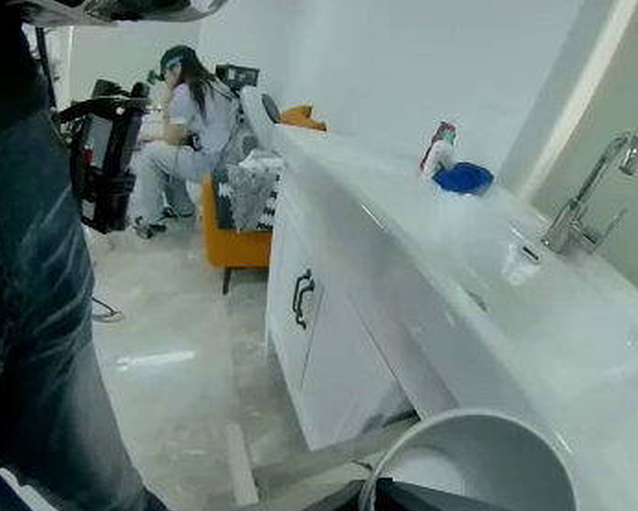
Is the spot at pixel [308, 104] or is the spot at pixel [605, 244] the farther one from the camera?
the spot at pixel [308, 104]
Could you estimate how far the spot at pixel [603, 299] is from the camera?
around 322 mm
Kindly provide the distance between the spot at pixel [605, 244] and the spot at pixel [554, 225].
around 244 mm
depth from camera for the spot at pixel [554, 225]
around 438 mm
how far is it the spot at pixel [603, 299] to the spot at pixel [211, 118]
around 1724 mm
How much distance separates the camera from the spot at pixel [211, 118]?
around 1462 mm
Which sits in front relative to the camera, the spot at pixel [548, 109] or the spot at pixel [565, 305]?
the spot at pixel [565, 305]
